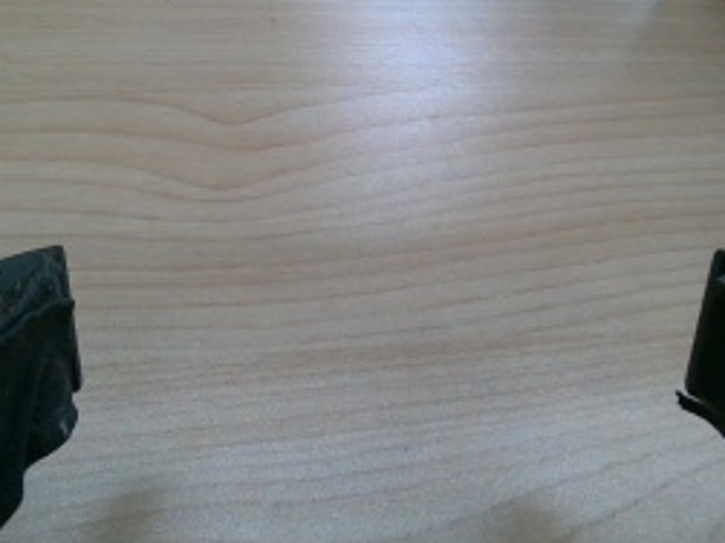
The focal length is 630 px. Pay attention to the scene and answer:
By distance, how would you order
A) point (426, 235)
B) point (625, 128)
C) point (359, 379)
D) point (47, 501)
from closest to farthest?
point (47, 501) → point (359, 379) → point (426, 235) → point (625, 128)

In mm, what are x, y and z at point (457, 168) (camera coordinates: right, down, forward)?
(25, -27, 168)

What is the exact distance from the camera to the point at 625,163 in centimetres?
17.7

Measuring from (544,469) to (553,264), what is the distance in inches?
2.00

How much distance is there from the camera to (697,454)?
126mm

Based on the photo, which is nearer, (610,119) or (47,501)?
(47,501)

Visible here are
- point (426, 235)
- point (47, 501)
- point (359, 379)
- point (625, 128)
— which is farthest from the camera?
point (625, 128)

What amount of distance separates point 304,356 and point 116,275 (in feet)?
0.150

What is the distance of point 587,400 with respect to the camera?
0.130 meters

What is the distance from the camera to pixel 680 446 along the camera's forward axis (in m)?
0.126

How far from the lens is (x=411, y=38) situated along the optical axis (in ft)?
0.667

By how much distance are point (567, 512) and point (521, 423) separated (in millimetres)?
18

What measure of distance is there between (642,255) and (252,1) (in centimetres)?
14.6

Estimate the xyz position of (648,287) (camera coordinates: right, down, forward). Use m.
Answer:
(0.066, 0.004, 0.150)

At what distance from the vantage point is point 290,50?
0.192 metres

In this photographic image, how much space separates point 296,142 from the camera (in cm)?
16.7

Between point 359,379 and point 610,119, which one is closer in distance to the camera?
point 359,379

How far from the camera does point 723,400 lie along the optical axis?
8.8 centimetres

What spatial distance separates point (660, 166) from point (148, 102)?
0.143 m

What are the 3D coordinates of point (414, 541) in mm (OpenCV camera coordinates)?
(9, 46, 109)

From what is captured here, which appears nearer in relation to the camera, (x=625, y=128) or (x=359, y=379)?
(x=359, y=379)

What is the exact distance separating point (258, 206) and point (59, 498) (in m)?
0.077

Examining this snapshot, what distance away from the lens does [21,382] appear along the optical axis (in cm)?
7.1
